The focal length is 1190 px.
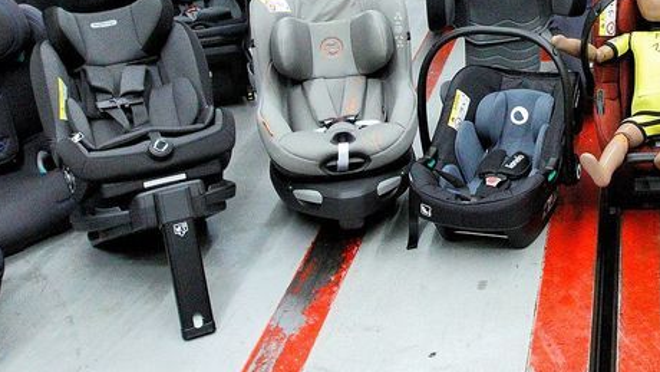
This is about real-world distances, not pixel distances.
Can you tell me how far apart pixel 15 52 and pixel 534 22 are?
2.17m

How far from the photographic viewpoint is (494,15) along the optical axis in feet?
16.9

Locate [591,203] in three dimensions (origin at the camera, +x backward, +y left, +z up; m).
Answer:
(-4.62, -1.03, -0.07)

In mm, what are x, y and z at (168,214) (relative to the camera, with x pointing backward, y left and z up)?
(-4113, 533, -93)

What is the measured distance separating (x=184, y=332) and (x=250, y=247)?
0.66 meters

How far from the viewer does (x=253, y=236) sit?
4676 millimetres

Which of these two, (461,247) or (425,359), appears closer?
(425,359)

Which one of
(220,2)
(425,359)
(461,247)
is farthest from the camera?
(220,2)

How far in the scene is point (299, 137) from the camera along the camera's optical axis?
4516 mm

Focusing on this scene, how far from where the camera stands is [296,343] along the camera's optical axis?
3913mm

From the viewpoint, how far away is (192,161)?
436cm

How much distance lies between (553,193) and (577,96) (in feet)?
2.37

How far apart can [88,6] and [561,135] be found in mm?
2080

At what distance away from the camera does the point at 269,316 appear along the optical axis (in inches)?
161

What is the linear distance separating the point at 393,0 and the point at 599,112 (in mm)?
996

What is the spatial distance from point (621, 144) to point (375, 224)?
100cm

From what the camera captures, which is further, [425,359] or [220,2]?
[220,2]

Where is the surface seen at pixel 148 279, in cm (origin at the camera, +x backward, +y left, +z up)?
(-444, 64, -33)

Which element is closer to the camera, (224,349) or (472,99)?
(224,349)

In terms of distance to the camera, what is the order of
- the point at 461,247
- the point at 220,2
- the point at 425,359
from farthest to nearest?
the point at 220,2 > the point at 461,247 > the point at 425,359

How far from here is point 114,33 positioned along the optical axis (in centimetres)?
497

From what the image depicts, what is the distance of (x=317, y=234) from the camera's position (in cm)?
464

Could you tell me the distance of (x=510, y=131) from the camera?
177 inches
